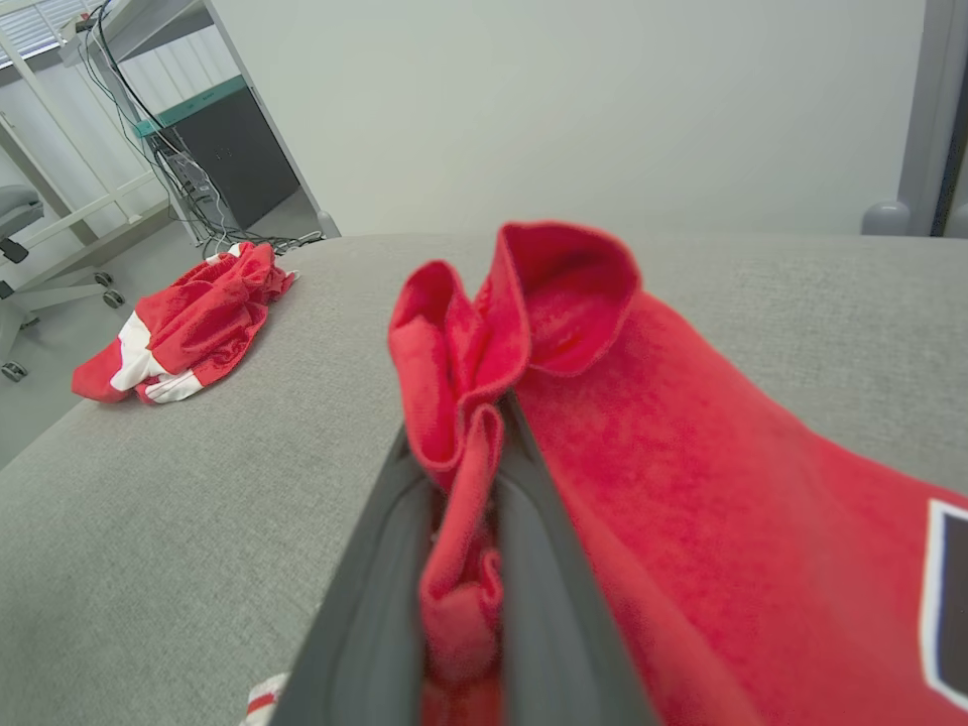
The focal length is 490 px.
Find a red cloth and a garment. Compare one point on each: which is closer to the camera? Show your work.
Red cloth: at (756, 535), depth ≈ 13.3 cm
Garment: at (192, 326), depth ≈ 36.6 cm
Compare the depths: 13.3 < 36.6
Closer to the camera: red cloth
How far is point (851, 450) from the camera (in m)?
0.169
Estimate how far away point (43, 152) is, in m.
2.443
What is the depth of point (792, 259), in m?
0.277
